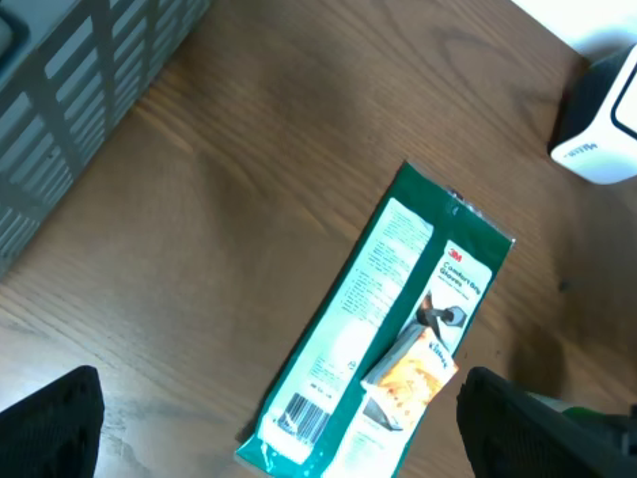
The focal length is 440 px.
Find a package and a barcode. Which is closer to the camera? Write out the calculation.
Package: at (413, 281), depth ≈ 40.4 cm
Barcode: at (302, 423), depth ≈ 36.0 cm
Compare the depths: 36.0 < 40.4
Closer to the camera: barcode
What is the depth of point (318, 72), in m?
0.42
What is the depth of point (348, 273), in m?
0.39
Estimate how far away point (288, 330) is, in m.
0.38
